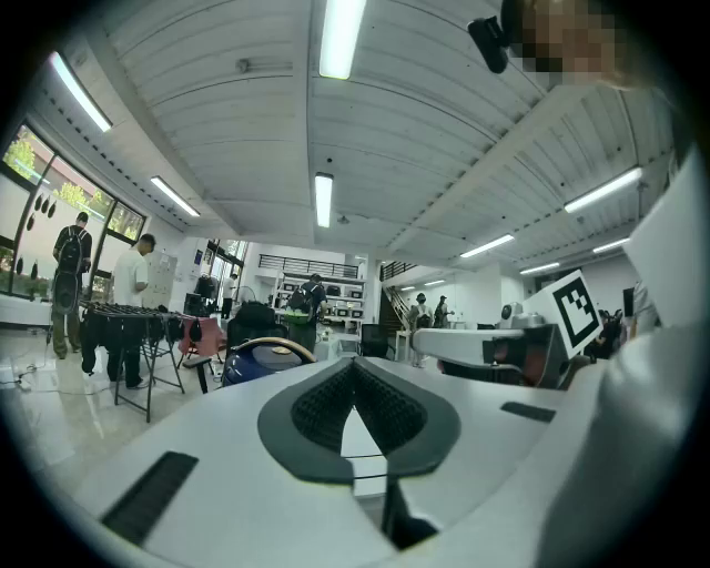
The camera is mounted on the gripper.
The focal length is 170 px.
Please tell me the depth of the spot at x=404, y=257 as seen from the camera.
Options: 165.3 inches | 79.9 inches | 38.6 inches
165.3 inches

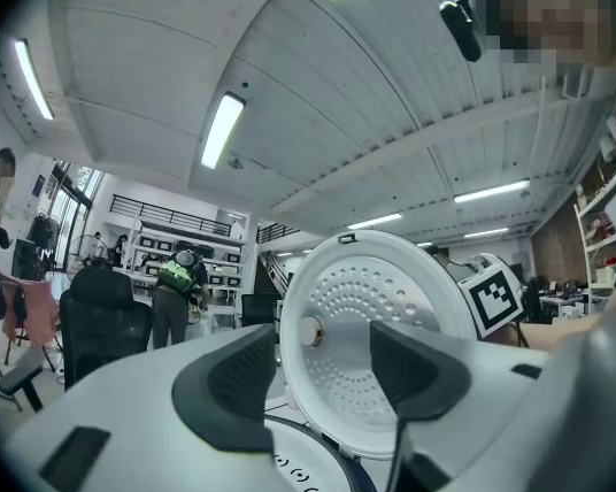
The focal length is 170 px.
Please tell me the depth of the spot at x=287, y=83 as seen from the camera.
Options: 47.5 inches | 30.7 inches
47.5 inches

